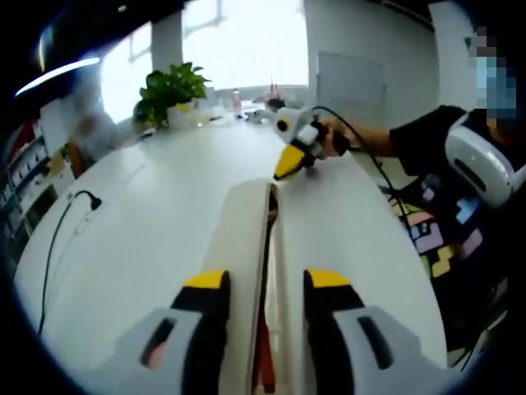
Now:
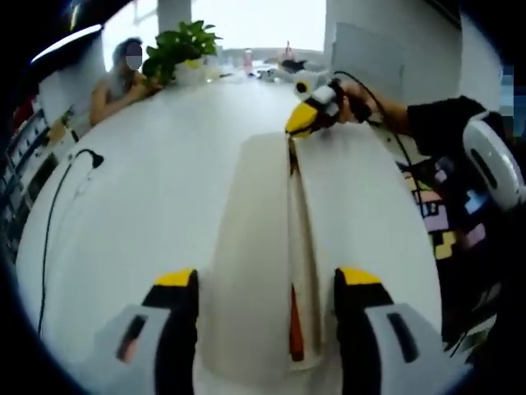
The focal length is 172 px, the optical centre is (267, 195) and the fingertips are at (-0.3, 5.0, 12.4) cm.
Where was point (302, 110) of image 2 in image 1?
[289, 154]
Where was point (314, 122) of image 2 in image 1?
[300, 164]
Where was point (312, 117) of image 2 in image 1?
[299, 160]
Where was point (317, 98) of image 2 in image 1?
[302, 139]
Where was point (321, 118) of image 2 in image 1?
[307, 159]
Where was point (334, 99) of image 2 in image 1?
[317, 138]
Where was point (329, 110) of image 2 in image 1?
[314, 151]
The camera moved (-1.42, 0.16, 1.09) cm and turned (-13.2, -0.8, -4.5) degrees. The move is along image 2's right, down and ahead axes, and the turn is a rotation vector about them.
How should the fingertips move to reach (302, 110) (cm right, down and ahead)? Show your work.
Same point in image 1: (289, 154)
Lens distortion: too large to triangulate
Depth by eye ≈ 19.2 cm
Right of the camera ≈ 4.2 cm
Down from the camera ≈ -10.4 cm
Offset = (right, down, depth) − fingertips = (4.2, -10.4, 19.2) − (-0.3, 5.0, 12.4) = (4.5, -15.4, 6.8) cm
Would the fingertips close on that exact spot? no
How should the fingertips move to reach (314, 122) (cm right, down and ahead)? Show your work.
Same point in image 1: (300, 164)
Lens distortion: too large to triangulate
Depth by eye ≈ 20.0 cm
Right of the camera ≈ 6.0 cm
Down from the camera ≈ -9.3 cm
Offset = (right, down, depth) − fingertips = (6.0, -9.3, 20.0) − (-0.3, 5.0, 12.4) = (6.3, -14.3, 7.6) cm
Would the fingertips close on that exact spot? no
